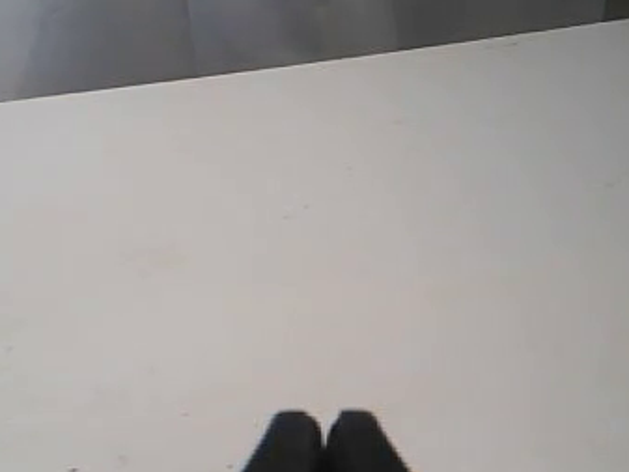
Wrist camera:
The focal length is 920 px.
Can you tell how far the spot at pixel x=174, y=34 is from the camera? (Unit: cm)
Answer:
Roughly 79.0 cm.
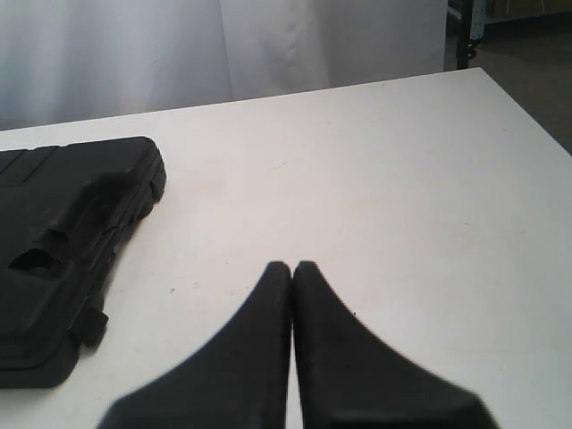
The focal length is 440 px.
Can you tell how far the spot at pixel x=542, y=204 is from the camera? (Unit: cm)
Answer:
Roughly 39.6 cm.
